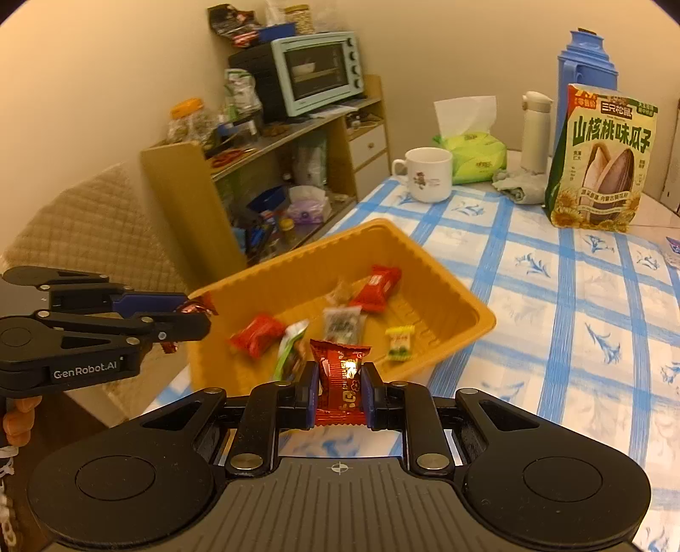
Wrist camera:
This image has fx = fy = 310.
What's the depth to the white mug at (427, 174)? [inches] No need to be exact. Number only.
=> 19
Which has more distance from the camera: pixel (468, 276) or the orange ribbed tray at (476, 306)?
=> pixel (468, 276)
Where along the depth axis is the bright red candy packet at (342, 382), counting from the camera? [inches] No need to be exact. Number only.
=> 5
How far into the scene is pixel (91, 129), counting from the camera? [inches] No need to be exact. Number only.
=> 25
